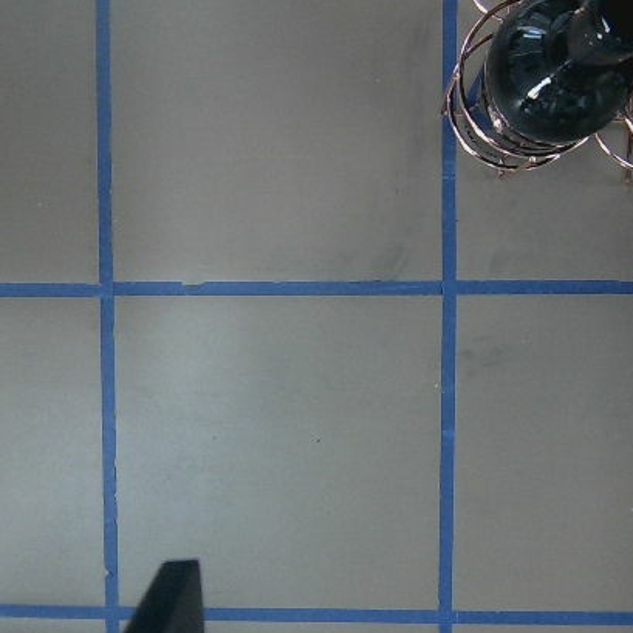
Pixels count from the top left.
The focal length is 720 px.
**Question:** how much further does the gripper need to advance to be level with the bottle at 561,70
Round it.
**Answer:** Roughly 0.16 metres.

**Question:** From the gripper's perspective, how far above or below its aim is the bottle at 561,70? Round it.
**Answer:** That's 0.15 metres up, gripper frame.

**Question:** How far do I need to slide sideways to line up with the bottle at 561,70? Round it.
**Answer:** Around 0.07 metres right.

